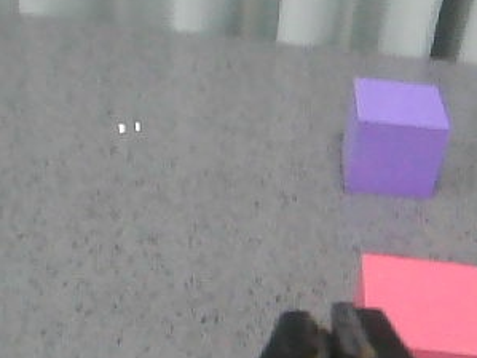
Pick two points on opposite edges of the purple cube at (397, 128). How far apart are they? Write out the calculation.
True span ≈ 7.9 cm
Opposite edges: (389, 194), (403, 82)
Span in pixels = √((403 - 389)² + (194 - 82)²) = 113 px
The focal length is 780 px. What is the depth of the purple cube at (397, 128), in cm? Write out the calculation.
Depth = focal length · true span / span in pixels = 780 · 7.9 / 113 = 54.5 cm
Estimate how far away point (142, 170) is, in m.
0.522
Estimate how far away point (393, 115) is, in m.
0.510
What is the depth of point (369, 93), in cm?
53.0
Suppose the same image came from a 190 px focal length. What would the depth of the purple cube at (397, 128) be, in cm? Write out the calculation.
Depth = focal length · true span / span in pixels = 190 · 7.9 / 113 = 13.3 cm
